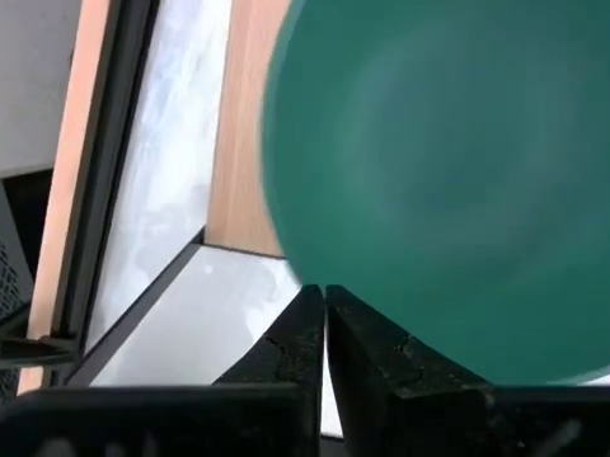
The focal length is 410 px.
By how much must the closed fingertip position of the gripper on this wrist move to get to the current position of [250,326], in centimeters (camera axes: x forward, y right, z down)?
(19.1, -4.5, 5.2)

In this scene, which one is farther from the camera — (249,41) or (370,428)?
(249,41)

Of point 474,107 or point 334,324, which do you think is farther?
point 474,107

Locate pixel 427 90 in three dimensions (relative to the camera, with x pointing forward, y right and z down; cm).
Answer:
(15.6, 4.5, -5.1)

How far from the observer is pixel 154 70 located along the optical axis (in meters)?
0.26

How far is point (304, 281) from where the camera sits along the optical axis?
0.12 meters

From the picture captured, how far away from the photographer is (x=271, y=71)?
0.11 m

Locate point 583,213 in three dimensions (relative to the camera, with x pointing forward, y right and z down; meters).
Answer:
(0.158, 0.105, -0.005)

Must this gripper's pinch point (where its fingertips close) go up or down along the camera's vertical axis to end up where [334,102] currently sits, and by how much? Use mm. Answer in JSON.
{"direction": "up", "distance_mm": 64}

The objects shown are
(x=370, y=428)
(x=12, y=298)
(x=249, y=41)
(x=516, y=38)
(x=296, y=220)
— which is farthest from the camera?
(x=12, y=298)

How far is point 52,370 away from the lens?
0.955 ft

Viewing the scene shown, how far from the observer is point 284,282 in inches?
11.52

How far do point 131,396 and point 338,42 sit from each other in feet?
0.40

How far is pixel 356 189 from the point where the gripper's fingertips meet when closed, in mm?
59

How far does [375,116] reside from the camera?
0.504 ft

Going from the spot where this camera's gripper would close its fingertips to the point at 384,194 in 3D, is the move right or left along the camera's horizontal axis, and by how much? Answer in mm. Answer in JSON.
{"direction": "right", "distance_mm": 26}

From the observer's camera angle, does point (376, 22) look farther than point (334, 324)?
Yes

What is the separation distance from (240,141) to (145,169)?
8.9 cm

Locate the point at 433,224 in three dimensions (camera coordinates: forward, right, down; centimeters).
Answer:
(16.6, 5.1, -0.2)

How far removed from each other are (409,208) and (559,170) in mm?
58

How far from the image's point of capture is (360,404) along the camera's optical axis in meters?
0.07

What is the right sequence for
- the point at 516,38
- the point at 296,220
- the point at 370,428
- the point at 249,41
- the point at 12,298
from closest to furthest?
the point at 370,428 < the point at 296,220 < the point at 516,38 < the point at 249,41 < the point at 12,298

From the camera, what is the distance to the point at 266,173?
0.12 m

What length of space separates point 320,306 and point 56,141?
128.6cm

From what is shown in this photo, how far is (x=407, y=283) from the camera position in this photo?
0.15 metres

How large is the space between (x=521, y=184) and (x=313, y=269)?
96 mm

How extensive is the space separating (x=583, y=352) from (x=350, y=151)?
0.10 meters
